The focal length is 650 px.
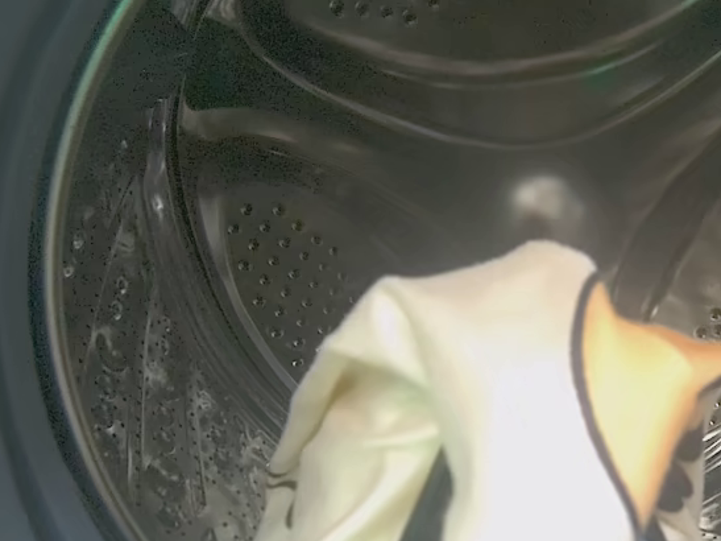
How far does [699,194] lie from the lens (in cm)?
40.9

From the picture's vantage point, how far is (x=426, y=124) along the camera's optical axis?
44.0 cm

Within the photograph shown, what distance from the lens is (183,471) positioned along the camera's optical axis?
0.384m

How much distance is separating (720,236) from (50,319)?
39.4 centimetres

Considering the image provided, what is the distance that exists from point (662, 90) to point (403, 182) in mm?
180

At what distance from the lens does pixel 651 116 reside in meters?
0.406

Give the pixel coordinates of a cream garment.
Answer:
(481, 393)

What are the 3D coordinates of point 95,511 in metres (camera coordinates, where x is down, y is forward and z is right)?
(0.071, 0.206, -0.076)

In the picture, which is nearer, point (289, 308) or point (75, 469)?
point (75, 469)

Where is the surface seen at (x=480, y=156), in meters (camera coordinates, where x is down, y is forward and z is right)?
(-0.075, 0.435, 0.078)

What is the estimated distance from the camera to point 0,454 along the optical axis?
0.169 m

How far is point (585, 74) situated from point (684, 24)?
6.8cm

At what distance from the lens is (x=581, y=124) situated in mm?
415

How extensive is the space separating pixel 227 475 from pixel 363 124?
23.4cm

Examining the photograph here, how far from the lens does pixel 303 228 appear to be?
18.52 inches

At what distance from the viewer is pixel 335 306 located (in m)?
0.470
